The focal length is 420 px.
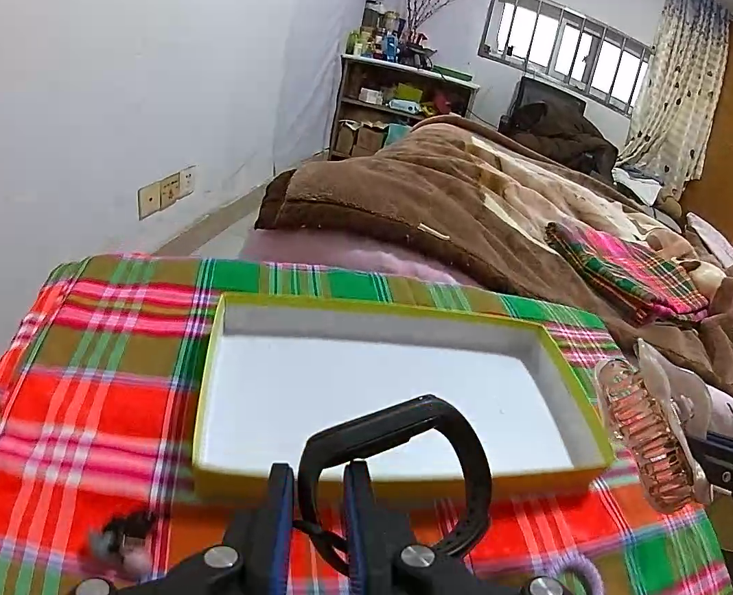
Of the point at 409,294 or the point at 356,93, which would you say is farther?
the point at 356,93

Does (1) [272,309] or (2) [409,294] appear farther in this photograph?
(2) [409,294]

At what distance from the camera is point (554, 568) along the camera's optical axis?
0.202 metres

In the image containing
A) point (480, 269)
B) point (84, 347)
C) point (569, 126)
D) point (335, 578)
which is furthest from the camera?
point (569, 126)

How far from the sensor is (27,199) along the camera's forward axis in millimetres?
641

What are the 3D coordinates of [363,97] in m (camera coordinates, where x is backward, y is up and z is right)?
(-2.185, 1.126, 0.010)

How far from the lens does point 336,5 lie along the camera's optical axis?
1732 millimetres

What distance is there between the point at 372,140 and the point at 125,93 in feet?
5.252

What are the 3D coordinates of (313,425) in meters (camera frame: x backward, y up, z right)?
(-0.256, -0.080, -0.033)

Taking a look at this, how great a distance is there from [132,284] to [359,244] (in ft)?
0.865

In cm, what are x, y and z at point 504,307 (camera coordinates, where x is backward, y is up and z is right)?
(-43.5, -0.7, 14.7)

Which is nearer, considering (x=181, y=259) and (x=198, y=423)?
(x=198, y=423)

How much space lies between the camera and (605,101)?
213.4cm

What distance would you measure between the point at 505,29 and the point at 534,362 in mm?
2572

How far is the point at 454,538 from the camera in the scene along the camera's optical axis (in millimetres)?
118

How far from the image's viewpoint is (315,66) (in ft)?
5.848

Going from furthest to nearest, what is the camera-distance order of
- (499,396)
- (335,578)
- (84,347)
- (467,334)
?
(467,334) > (499,396) > (84,347) > (335,578)

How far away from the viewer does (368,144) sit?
226.5 centimetres

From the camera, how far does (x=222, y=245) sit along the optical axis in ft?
4.669

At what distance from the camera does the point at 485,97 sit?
91.59 inches

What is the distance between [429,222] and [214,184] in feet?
3.459

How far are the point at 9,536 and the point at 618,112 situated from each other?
2966 mm

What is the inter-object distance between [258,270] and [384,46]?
217.4 centimetres
